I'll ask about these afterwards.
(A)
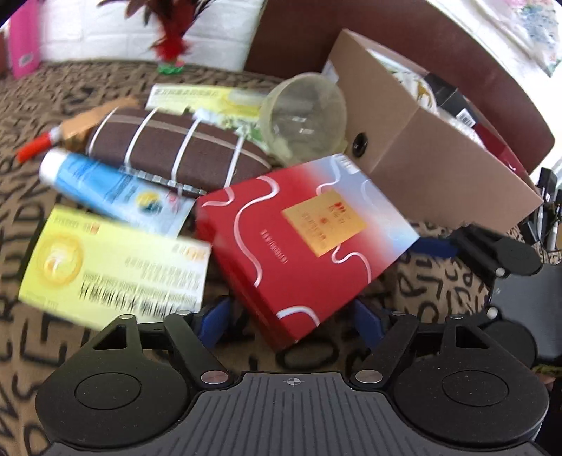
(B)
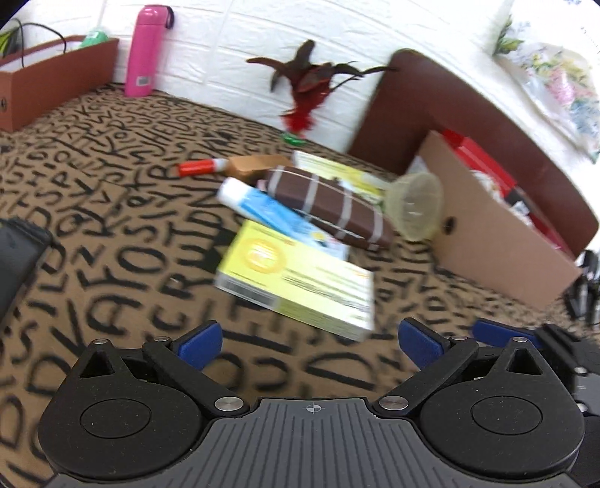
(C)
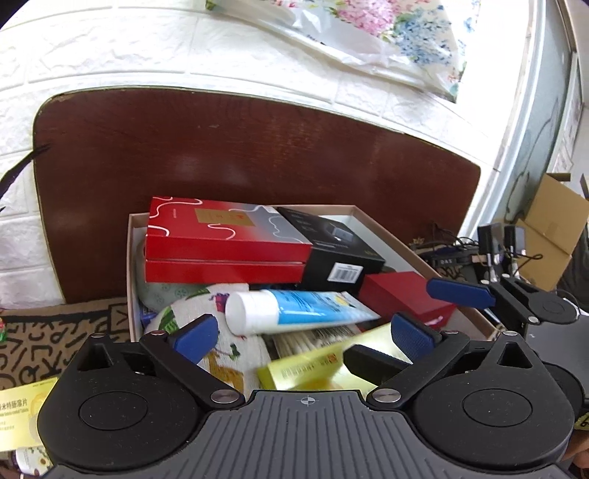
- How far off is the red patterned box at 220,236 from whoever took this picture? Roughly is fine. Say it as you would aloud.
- eight inches
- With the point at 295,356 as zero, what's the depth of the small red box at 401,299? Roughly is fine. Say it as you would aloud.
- three inches
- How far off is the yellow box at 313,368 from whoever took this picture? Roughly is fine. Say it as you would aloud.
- six inches
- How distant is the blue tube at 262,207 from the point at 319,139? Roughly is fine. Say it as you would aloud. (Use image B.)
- thirteen inches
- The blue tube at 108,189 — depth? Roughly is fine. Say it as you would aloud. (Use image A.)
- six inches
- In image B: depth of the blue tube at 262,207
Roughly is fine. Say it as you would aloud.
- ten inches
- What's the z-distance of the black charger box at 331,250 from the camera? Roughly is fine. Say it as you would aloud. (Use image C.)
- ten inches
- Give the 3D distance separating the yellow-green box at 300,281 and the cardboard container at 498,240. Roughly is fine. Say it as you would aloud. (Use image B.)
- eleven inches
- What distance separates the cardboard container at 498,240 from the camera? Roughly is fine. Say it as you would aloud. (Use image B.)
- twelve inches
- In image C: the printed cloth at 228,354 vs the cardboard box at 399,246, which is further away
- the cardboard box
